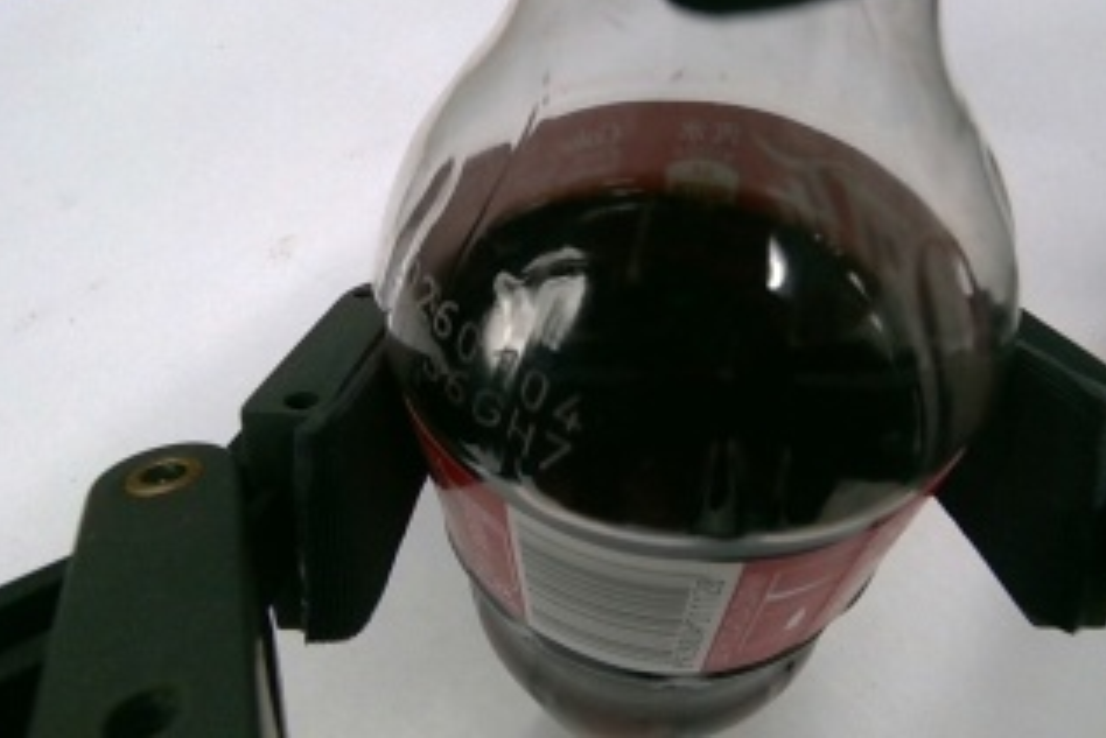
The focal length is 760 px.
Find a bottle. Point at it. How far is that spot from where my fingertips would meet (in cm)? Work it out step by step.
Where the fingertips would meet: pixel (677, 369), depth ≈ 11.4 cm
Bottle: pixel (698, 274), depth ≈ 6.7 cm
Ahead = object depth - fingertip depth = 6.7 - 11.4 = -4.7 cm
Right of the fingertips ≈ -0.2 cm
Down from the fingertips ≈ -1.1 cm
Total distance = sqrt(ahead^2 + right^2 + down^2) = sqrt((-4.7)^2 + (-0.2)^2 + (-1.1)^2) = 4.8 cm
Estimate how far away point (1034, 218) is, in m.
0.269
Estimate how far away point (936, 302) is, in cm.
7.3
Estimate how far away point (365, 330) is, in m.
0.091
